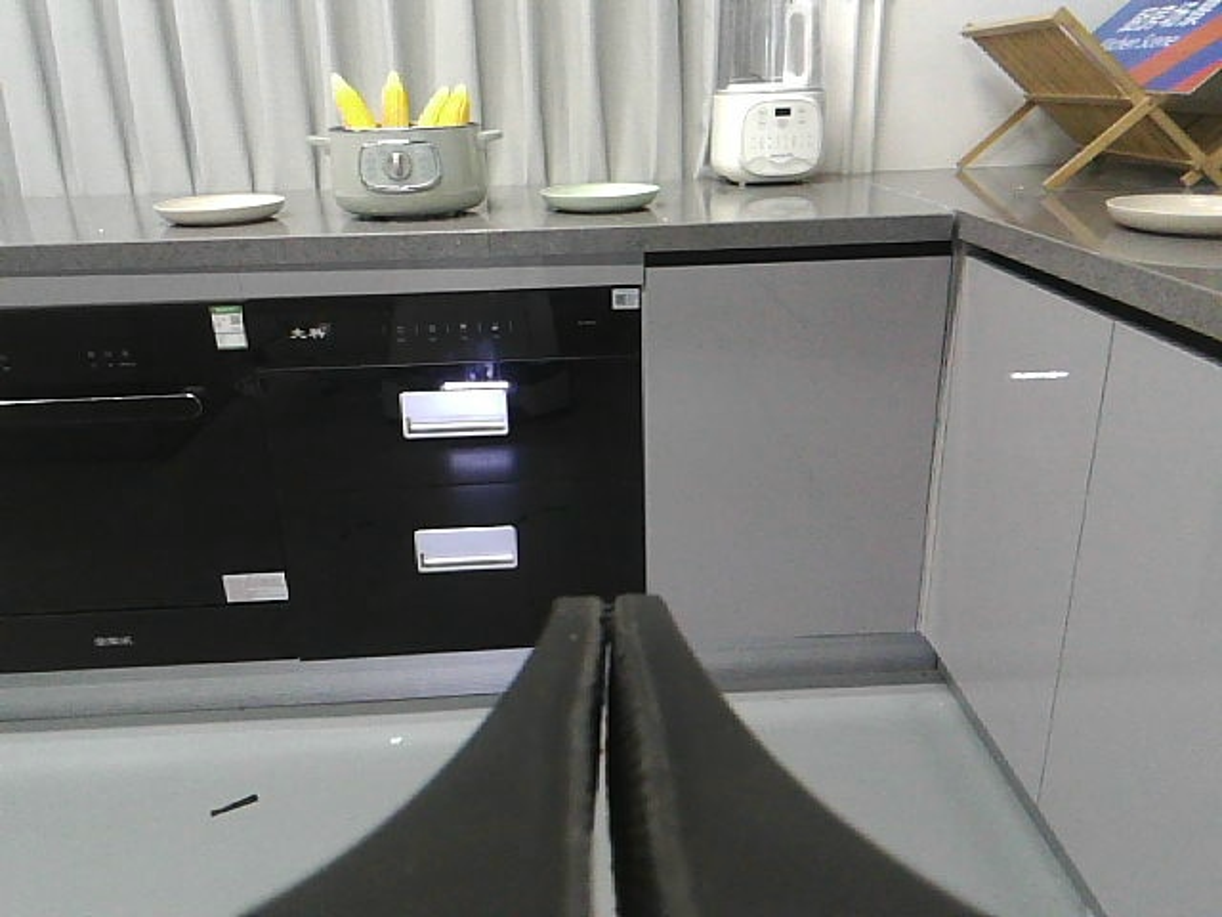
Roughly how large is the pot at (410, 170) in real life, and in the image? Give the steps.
Real size ~ 23.5 cm
Edge pixels: (332, 173), (486, 169)
Size in the image = sqrt((486 - 332)**2 + (173 - 169)**2) = 154 px
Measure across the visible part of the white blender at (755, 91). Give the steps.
Real size ~ 19.1 cm
Edge pixels: (716, 91), (821, 91)
Size in the image = 821 - 716 = 105 px
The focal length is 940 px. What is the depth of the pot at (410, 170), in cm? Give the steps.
Depth = focal length * real size / size in the image = 940 * 23.5 / 154 = 143.4 cm
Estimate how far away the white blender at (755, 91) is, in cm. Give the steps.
Depth = focal length * real size / size in the image = 940 * 19.1 / 105 = 171.0 cm
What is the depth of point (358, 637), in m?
1.591
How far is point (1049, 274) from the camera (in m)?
1.168
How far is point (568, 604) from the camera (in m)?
0.111
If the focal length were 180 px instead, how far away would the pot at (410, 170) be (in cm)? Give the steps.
Depth = focal length * real size / size in the image = 180 * 23.5 / 154 = 27.5 cm
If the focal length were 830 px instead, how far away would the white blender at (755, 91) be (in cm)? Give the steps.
Depth = focal length * real size / size in the image = 830 * 19.1 / 105 = 151.0 cm
